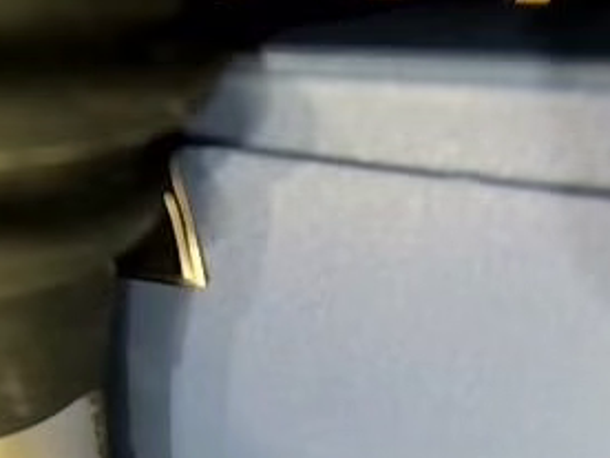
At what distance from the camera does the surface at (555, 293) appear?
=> 3.0 in.
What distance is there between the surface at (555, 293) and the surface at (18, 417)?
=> 3.0 in.
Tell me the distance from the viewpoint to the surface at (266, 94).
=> 2.6 in.
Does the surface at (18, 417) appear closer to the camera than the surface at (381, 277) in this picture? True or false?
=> False.
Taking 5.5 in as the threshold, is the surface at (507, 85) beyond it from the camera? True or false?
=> False.
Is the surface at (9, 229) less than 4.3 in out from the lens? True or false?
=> True.
